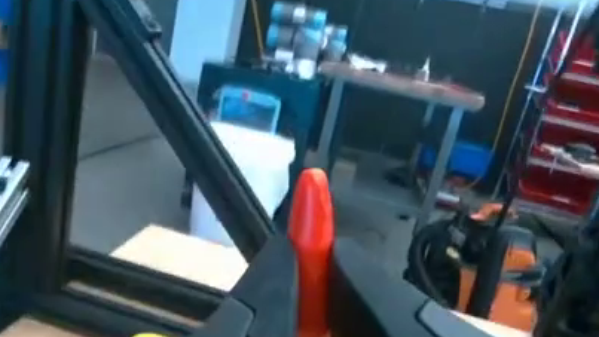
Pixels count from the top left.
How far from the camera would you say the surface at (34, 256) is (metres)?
Roughly 0.30 meters from the viewpoint.
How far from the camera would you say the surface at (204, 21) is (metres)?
Roughly 4.65 meters from the viewpoint.
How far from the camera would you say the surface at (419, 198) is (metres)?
Roughly 2.63 meters from the viewpoint.
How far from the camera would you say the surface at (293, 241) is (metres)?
Roughly 0.10 meters from the viewpoint.
